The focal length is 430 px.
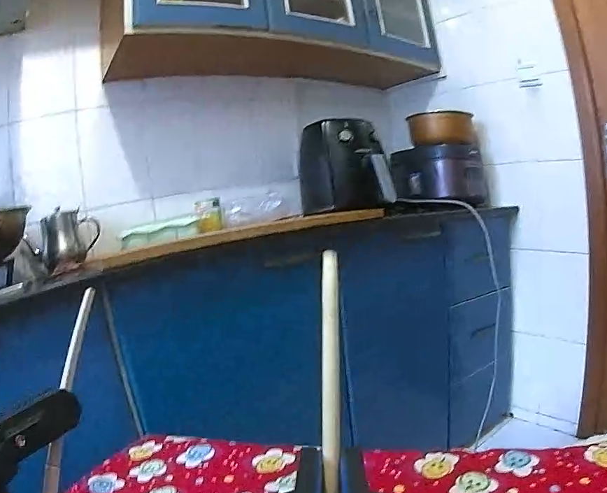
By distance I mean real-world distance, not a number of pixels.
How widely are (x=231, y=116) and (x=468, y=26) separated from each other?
0.894m

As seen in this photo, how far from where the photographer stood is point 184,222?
113.9 centimetres

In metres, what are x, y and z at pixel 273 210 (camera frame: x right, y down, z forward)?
(-0.076, -0.095, 1.103)

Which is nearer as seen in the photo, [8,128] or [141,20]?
[141,20]

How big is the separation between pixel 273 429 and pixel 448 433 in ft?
2.133

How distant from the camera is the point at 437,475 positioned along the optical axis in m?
0.308

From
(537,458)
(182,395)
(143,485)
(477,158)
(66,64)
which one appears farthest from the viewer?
(477,158)

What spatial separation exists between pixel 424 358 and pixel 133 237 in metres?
0.827

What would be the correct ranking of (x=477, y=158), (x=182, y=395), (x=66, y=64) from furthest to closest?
(x=477, y=158)
(x=66, y=64)
(x=182, y=395)

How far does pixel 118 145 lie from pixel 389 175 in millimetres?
752

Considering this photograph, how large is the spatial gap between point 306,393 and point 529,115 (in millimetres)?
1114

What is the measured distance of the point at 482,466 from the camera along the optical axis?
12.08 inches

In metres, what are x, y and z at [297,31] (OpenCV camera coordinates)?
(-0.023, -0.610, 1.094)

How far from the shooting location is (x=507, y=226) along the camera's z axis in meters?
1.328

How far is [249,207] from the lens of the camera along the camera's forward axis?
3.631 feet

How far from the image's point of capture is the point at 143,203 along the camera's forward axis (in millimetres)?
1161

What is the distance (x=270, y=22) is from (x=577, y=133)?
0.940 metres

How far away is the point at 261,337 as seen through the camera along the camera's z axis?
0.797 meters

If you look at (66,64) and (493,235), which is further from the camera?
(493,235)

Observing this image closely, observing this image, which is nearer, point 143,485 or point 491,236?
point 143,485

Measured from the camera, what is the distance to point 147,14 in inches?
34.00

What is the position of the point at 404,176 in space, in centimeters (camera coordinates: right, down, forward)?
(32.2, -23.7, 136.7)

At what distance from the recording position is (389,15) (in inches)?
51.31
